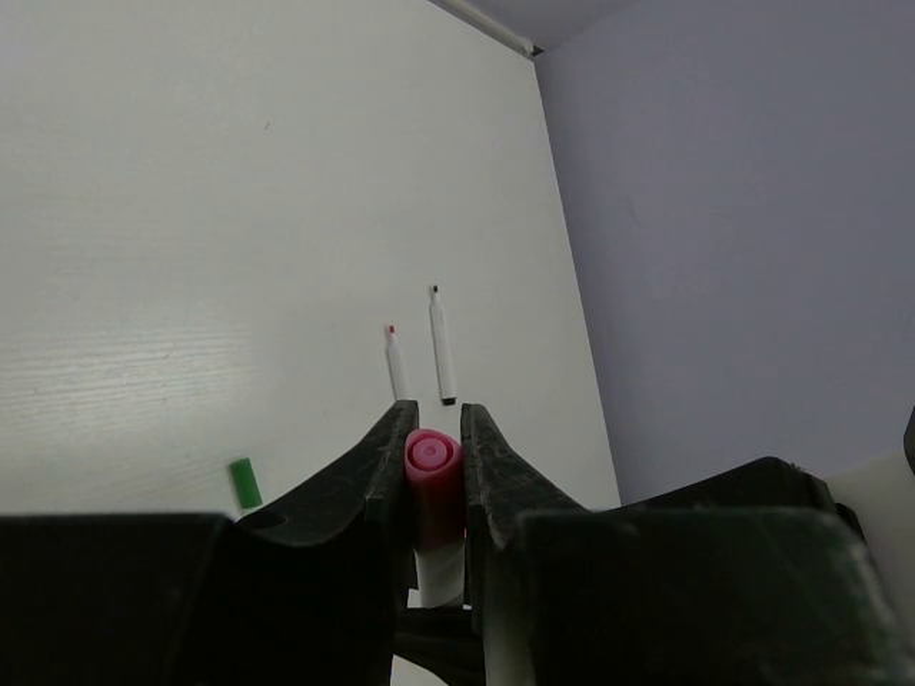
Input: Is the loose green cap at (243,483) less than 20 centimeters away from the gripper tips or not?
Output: No.
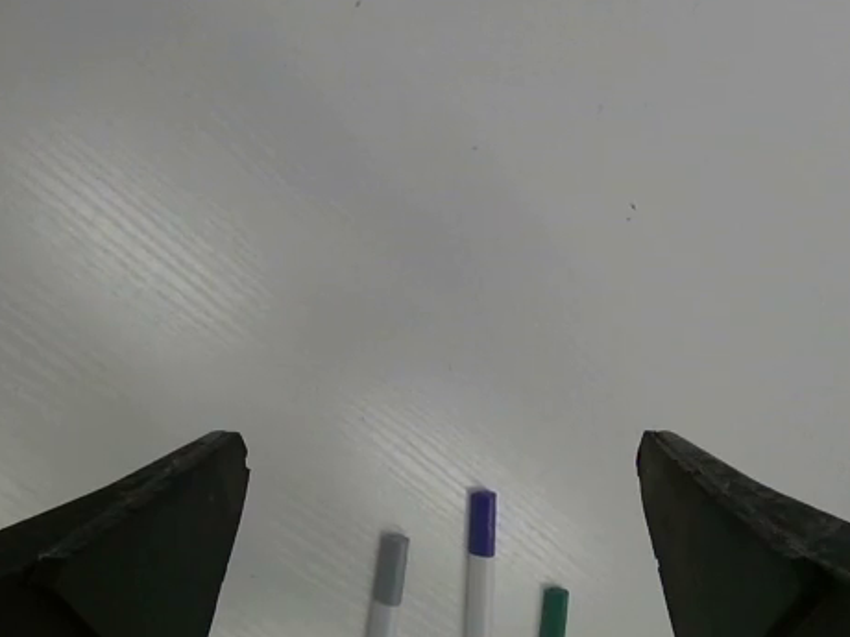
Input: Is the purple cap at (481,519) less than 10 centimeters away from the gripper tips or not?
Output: No.
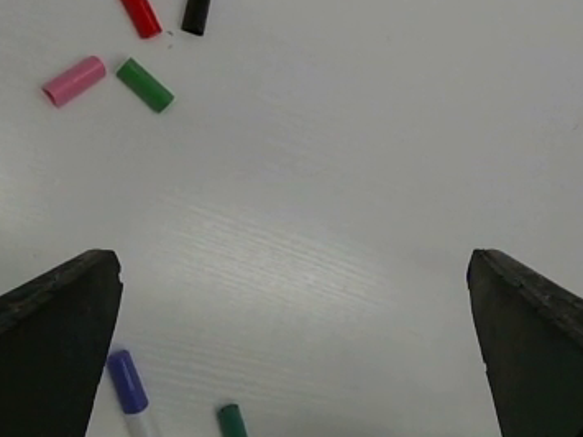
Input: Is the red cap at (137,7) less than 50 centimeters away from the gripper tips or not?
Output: Yes.
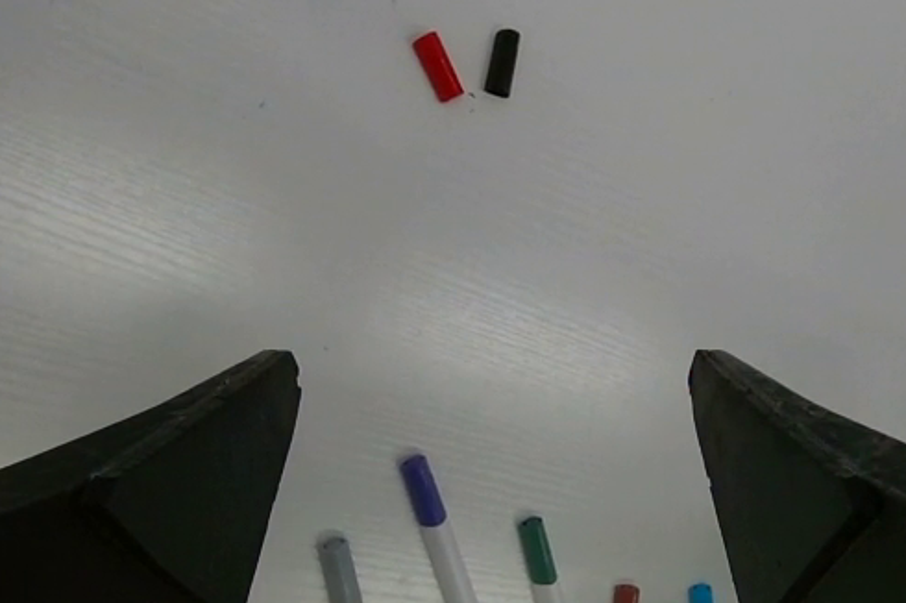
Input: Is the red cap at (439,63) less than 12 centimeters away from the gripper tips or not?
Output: No.
